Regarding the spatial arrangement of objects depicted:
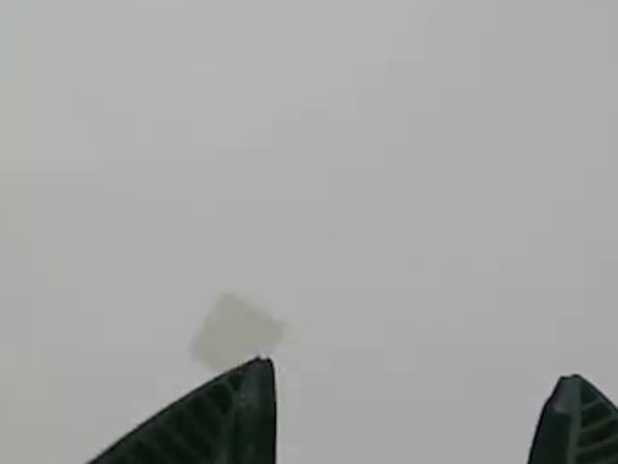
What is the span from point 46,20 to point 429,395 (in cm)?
37.3

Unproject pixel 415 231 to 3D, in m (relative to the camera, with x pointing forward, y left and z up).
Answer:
(0.563, -0.075, 0.001)

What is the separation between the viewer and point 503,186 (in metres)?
0.562

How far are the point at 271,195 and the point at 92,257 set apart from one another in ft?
0.433

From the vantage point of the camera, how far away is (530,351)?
22.17 inches

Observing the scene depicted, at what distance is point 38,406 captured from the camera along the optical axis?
57.0 centimetres

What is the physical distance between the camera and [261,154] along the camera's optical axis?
0.563 m

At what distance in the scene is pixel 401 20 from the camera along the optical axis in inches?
21.97

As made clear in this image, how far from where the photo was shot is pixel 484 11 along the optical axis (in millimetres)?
557

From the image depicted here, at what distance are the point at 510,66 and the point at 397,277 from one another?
0.556 feet

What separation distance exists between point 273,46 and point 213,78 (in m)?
0.048

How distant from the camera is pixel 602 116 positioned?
1.837 ft

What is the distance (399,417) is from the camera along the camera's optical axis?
56.5 cm

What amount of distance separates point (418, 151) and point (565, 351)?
17.8cm

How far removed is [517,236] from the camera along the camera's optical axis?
1.845 ft

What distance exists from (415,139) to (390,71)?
5.0cm

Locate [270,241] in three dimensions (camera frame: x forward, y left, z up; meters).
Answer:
(0.564, 0.027, -0.007)

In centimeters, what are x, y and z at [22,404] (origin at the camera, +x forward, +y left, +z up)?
(57.1, 20.0, -12.1)
